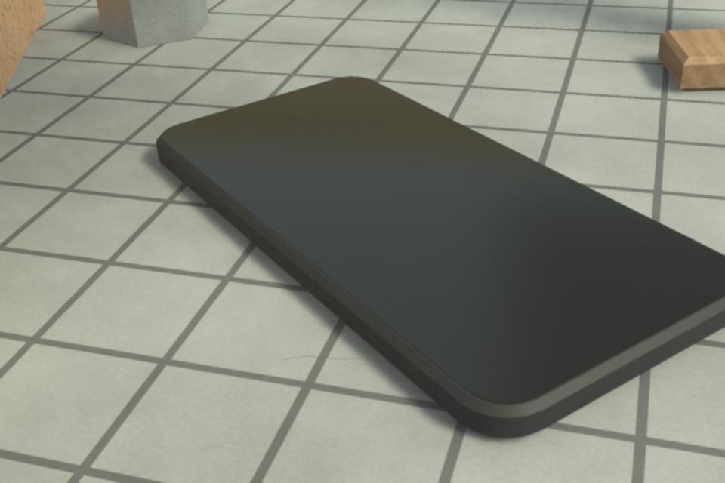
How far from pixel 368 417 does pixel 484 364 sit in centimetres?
2.4

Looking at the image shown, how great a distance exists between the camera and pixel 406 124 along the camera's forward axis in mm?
272

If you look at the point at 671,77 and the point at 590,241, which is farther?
the point at 671,77

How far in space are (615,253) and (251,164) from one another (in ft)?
0.336

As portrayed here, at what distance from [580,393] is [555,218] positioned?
60 mm

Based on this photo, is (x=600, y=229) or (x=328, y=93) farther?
(x=328, y=93)

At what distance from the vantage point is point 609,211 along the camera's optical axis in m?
0.222

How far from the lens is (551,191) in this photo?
0.763ft

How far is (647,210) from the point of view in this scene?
0.781 feet

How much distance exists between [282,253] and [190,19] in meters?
0.186

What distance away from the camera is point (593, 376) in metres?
0.172

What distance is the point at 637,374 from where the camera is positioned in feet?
0.591

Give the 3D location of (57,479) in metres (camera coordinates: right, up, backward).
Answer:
(-0.055, -0.043, -0.167)

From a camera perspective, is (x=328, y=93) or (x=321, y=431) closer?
(x=321, y=431)

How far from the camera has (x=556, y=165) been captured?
0.262m

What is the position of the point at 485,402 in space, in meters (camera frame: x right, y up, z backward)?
(0.022, -0.029, -0.167)

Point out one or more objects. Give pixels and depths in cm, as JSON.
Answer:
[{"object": "phone", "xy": [452, 250], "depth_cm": 21.1}]

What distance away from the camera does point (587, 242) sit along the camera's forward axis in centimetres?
21.1
